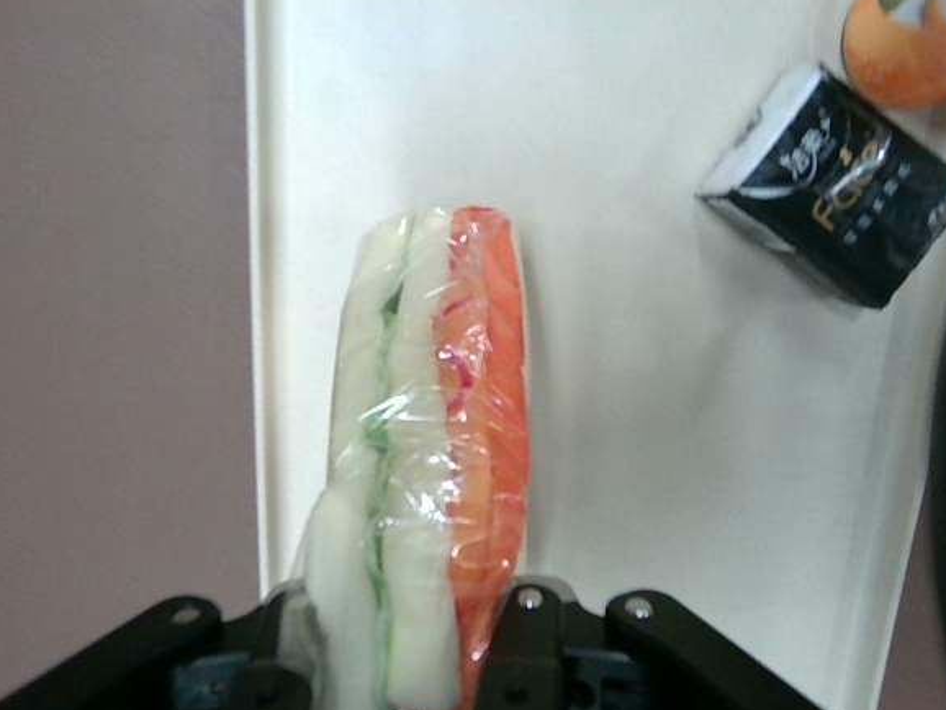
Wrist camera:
Which has more distance from the camera: the small black box at column 833, row 182 or the tray at column 663, row 409?
Options: the small black box | the tray
-> the tray
Say which is more distant from the camera: the sandwich at column 429, row 458 or the orange-lidded cup at column 925, row 22.
Options: the orange-lidded cup | the sandwich
-> the orange-lidded cup
Estimate the true distance between the small black box at column 833, row 182 and the sandwich at column 429, row 458.
Options: 16.8 centimeters | 7.4 centimeters | 11.2 centimeters
-> 16.8 centimeters
